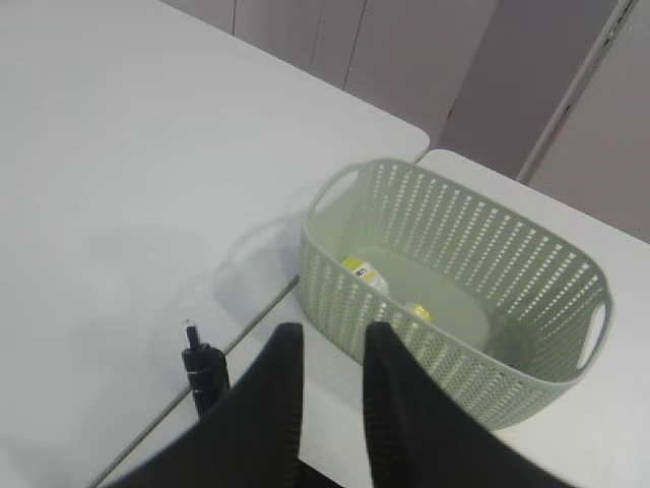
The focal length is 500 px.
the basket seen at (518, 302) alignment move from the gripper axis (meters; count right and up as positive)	0.162, -0.144
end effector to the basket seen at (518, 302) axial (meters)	0.282
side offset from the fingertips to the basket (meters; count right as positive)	0.162
